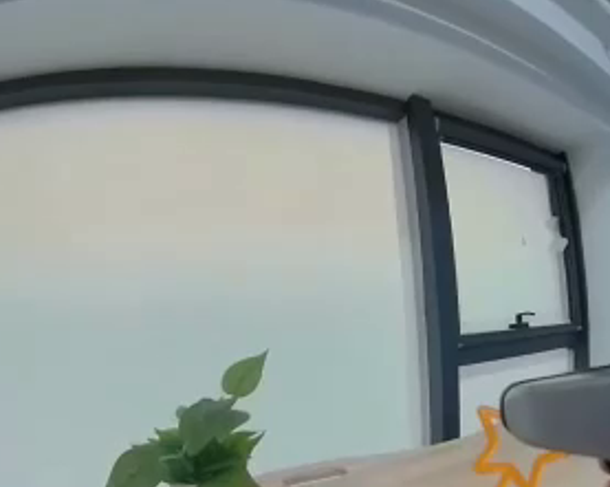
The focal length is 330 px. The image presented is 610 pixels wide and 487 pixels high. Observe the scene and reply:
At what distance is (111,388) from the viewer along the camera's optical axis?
2.343 feet

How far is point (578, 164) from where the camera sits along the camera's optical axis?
1.308 metres

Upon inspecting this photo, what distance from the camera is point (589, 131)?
3.837 ft

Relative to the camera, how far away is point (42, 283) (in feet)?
2.392

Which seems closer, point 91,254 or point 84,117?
point 91,254

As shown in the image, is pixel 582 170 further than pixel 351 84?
Yes

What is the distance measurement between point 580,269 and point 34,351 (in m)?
1.998

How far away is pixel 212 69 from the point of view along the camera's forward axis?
0.954 metres

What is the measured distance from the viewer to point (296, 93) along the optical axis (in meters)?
1.025

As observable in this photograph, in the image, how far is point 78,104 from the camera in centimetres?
86.8

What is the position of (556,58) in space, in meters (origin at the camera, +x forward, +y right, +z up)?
(1.090, 0.942, 0.779)

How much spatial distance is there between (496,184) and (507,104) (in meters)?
0.298

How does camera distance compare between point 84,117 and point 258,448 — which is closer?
point 258,448

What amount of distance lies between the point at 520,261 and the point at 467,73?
0.716m

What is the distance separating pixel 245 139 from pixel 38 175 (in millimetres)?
577

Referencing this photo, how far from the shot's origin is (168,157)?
0.905 meters

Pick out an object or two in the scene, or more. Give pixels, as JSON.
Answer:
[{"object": "star", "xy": [514, 457]}]

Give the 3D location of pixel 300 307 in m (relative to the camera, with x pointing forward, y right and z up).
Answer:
(0.911, -0.013, -0.175)
